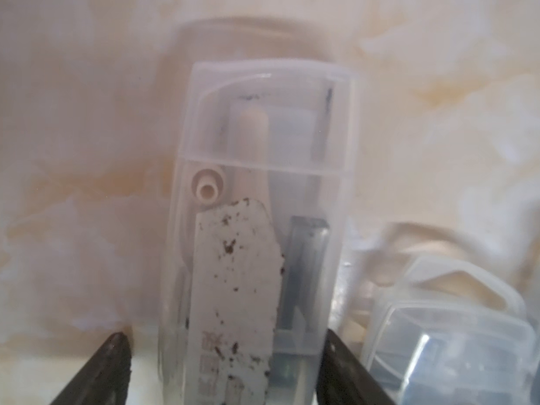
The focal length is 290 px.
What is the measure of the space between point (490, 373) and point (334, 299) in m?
0.043

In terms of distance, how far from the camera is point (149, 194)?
8.0 centimetres

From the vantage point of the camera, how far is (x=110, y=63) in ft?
0.227

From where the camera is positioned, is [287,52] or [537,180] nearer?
[287,52]

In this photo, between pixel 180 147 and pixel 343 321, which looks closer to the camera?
pixel 180 147

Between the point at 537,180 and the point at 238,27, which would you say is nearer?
the point at 238,27

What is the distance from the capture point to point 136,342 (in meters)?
0.093

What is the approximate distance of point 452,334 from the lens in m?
0.095

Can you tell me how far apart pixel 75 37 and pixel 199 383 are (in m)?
0.089

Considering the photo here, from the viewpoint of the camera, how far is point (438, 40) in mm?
83

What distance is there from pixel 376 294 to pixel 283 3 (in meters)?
0.082

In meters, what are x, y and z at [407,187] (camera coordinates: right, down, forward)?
(0.038, -0.005, 0.093)

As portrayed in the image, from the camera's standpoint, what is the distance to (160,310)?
0.091 meters

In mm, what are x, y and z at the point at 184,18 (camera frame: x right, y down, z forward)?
(-22, -44, 69)

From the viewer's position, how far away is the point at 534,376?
100 mm

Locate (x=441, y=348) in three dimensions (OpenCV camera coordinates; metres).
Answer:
(0.046, 0.038, 0.095)

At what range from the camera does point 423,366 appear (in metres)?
0.095

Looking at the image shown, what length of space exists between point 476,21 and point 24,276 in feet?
0.475

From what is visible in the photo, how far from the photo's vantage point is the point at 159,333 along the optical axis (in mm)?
92

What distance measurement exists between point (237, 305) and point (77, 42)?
2.94 inches
